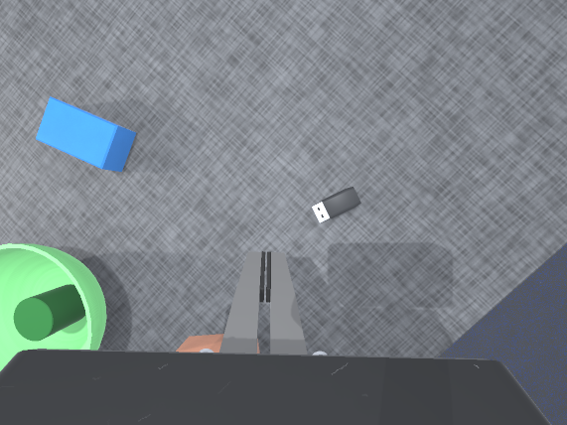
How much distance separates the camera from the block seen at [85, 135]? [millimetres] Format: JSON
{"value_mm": 232}

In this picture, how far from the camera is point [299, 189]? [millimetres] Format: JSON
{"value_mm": 247}

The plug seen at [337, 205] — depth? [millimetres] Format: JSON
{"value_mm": 237}

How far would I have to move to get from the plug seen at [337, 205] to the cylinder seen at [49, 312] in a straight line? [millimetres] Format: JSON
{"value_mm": 230}

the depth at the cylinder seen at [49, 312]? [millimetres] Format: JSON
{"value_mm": 225}

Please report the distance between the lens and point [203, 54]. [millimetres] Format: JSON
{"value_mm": 249}

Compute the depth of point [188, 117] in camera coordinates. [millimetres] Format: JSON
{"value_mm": 253}

